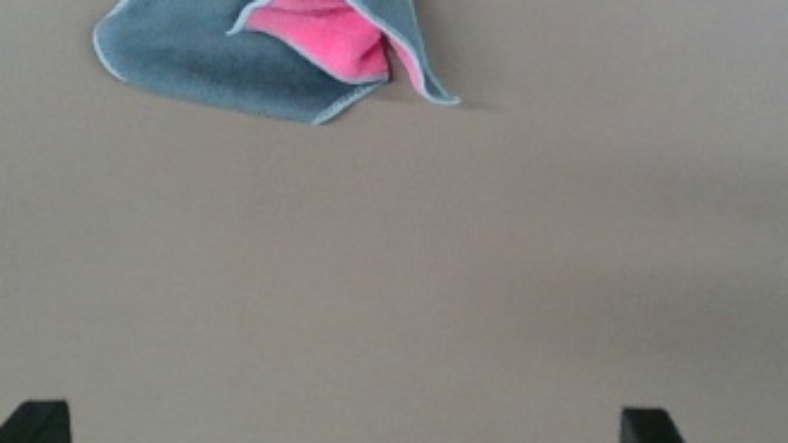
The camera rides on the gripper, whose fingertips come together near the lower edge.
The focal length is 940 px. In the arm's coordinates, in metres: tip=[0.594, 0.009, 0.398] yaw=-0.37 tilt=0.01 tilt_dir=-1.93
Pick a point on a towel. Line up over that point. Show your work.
Towel: pixel (268, 18)
Where the gripper would land: (391, 106)
Gap right in the image ≈ -0.066 m
Gap up in the image ≈ 0.056 m
Image right, in the arm's axes = (cos(yaw), sin(yaw)) = (cos(-0.37), sin(-0.37)) = (0.932, -0.362)
Image up, in the arm's axes = (-sin(yaw), cos(yaw)) = (0.362, 0.932)
Move = gap right · image right + gap up · image up = -0.066 · (0.932, -0.362) + 0.056 · (0.362, 0.932) = (-0.041, 0.076) m
Target = tip + move = (0.594, 0.009) + (-0.041, 0.076) = (0.553, 0.085) m
Distance to move = √((-0.041)² + 0.076²) = 0.086 m
Lined up before moving (within 0.02 m)? 0.086 ≥ 0.02, so no
